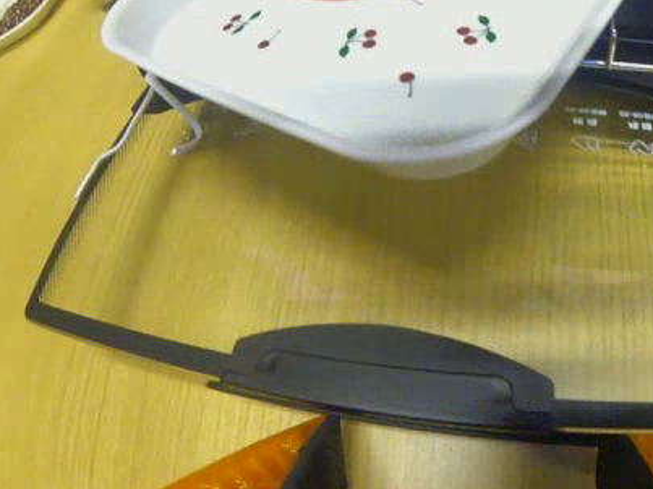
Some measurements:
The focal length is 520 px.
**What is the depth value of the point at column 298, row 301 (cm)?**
16.6 centimetres

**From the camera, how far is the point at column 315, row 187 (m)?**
0.190 metres

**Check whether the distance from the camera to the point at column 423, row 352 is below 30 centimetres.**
yes

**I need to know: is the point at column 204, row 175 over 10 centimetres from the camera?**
yes

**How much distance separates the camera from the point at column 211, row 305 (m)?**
0.174 metres

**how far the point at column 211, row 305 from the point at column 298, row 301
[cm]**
3.2 centimetres

